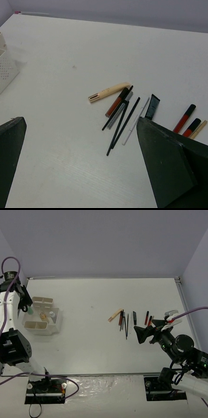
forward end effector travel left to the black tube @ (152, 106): 20.7 cm
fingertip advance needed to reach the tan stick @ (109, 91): 27.1 cm
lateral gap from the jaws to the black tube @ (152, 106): right by 18.3 cm
